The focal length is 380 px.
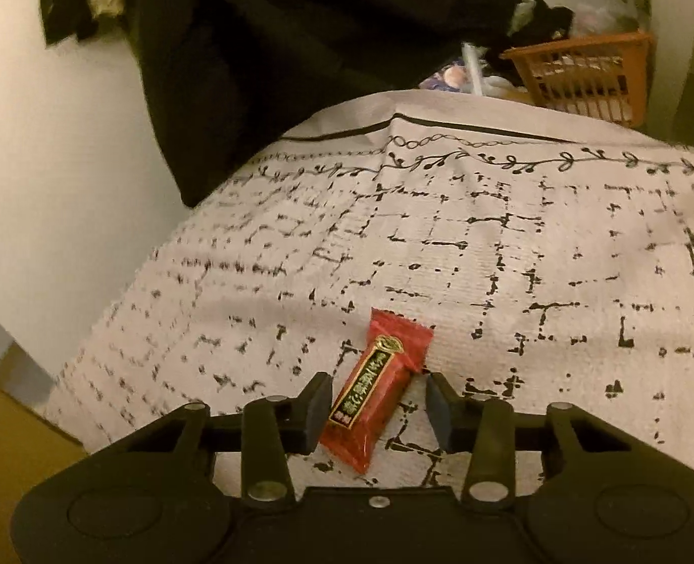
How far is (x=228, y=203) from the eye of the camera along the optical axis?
0.36 meters

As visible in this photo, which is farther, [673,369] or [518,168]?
[518,168]

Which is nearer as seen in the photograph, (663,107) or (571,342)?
(571,342)

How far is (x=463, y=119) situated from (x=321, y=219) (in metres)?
0.15

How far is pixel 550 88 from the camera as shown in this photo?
0.27 meters

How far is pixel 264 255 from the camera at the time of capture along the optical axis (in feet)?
0.86

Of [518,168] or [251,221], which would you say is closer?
[518,168]

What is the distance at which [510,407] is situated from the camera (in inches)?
3.30

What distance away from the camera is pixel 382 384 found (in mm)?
136

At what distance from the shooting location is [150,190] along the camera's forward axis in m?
1.23

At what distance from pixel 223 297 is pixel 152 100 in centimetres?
31.1

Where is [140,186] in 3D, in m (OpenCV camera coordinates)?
(-0.752, -0.346, 1.189)

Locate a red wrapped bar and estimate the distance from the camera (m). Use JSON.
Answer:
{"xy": [376, 389], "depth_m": 0.136}

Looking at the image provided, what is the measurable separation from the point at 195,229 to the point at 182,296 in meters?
0.10

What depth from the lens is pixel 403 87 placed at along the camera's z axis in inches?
15.09

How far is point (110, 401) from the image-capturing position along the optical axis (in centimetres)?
23.8

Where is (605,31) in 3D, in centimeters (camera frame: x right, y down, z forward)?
(24.7, -25.3, 24.3)

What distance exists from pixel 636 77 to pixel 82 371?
0.54 meters
